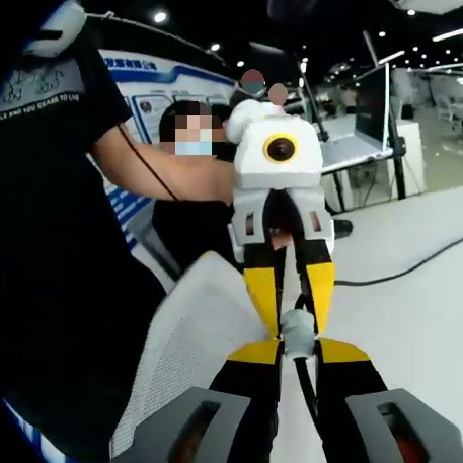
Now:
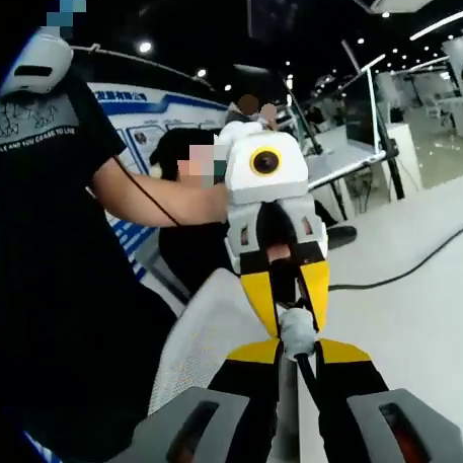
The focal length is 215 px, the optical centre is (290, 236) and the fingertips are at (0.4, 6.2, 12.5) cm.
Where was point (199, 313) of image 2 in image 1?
[188, 292]
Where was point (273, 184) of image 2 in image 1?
[285, 173]
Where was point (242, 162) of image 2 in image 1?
[256, 146]
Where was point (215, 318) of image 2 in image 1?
[204, 299]
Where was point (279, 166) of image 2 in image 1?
[294, 155]
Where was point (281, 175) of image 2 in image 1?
[294, 164]
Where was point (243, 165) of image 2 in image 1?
[256, 149]
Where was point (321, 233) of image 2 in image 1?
[330, 231]
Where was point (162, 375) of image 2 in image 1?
[148, 353]
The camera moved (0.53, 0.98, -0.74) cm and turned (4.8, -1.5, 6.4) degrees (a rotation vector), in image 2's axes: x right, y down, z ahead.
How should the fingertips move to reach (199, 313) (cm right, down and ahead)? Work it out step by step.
In image 1: (188, 292)
Lens distortion: too large to triangulate
Depth by eye ~ 27.9 cm
Right of the camera ~ -13.4 cm
Down from the camera ~ 11.3 cm
From the fingertips = (right, down, depth) - fingertips = (-13.4, 11.3, 27.9) - (0.4, 6.2, 12.5) = (-13.8, 5.1, 15.4) cm
If I closed now, would that point be between the fingertips? no
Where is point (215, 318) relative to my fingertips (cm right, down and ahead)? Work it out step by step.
In image 1: (204, 299)
Lens distortion: too large to triangulate
Depth by eye ~ 29.6 cm
Right of the camera ~ -11.5 cm
Down from the camera ~ 12.5 cm
From the fingertips = (right, down, depth) - fingertips = (-11.5, 12.5, 29.6) - (0.4, 6.2, 12.5) = (-11.9, 6.3, 17.1) cm
If I closed now, would that point be between the fingertips? no
